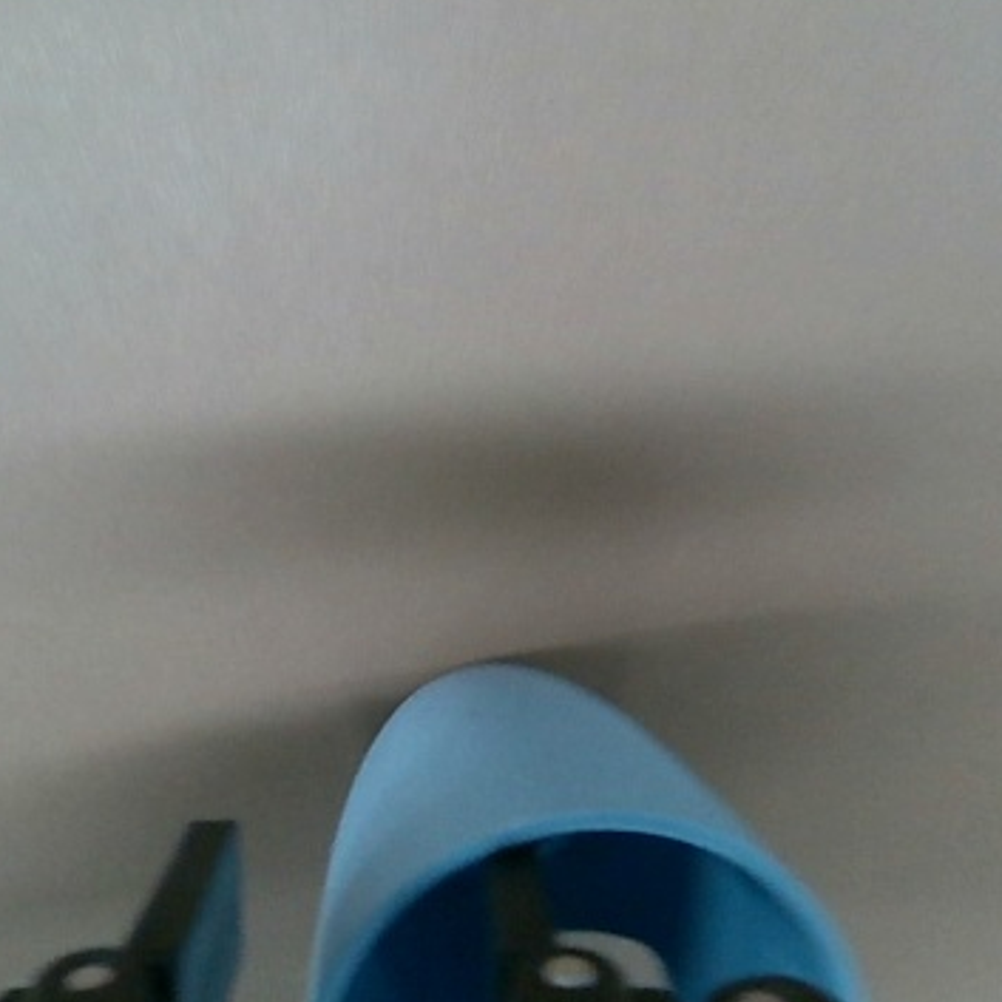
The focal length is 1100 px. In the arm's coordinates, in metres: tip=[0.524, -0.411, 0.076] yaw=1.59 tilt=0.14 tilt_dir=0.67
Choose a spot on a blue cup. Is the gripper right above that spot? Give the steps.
Blue cup: at (503, 756)
Where the gripper would land: (357, 885)
Offset right in the image ~ 0.023 m
Offset up in the image ~ 0.018 m
Image right, in the arm's axes = (cos(yaw), sin(yaw)) = (cos(1.59), sin(1.59)) = (-0.019, 1.000)
Image up, in the arm's axes = (-sin(yaw), cos(yaw)) = (-1.000, -0.019)
Move = offset right * image right + offset up * image up = 0.023 * (-0.019, 1.000) + 0.018 * (-1.000, -0.019) = (-0.018, 0.023) m
New position = tip + move = (0.524, -0.411) + (-0.018, 0.023) = (0.506, -0.388) m
Length of the move = sqrt((-0.018)**2 + 0.023**2) = 0.029 m
Lined up (within 0.02 m)? 0.029 >= 0.02, so no
